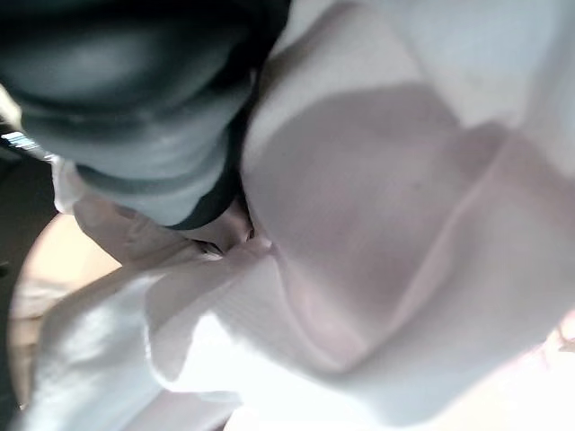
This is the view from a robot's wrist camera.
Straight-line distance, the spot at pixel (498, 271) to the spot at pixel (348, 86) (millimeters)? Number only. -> 59
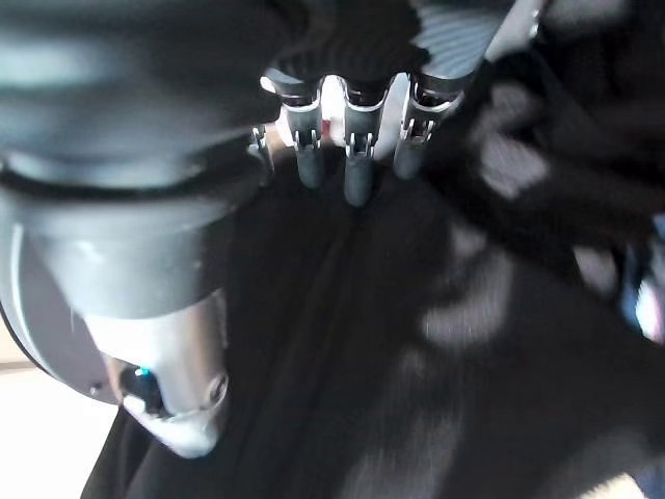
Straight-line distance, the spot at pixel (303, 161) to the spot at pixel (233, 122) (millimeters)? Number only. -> 94
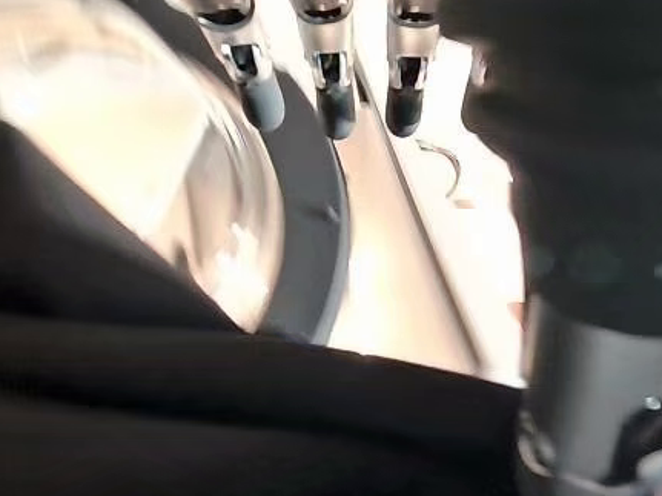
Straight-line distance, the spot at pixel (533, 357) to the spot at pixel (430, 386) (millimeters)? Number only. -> 30
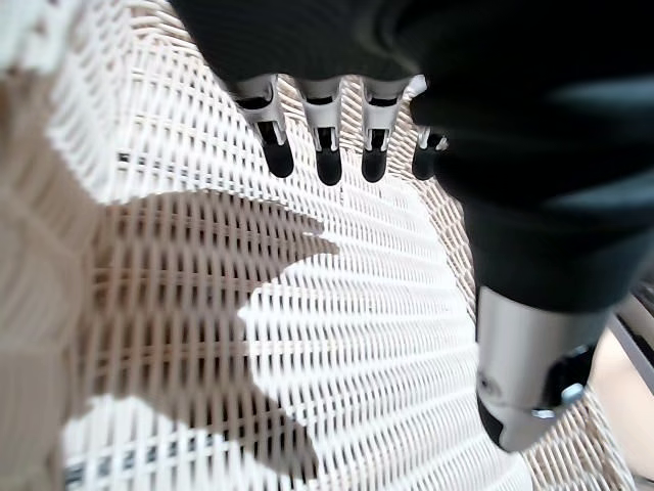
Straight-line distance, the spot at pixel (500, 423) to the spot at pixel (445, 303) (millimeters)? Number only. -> 211
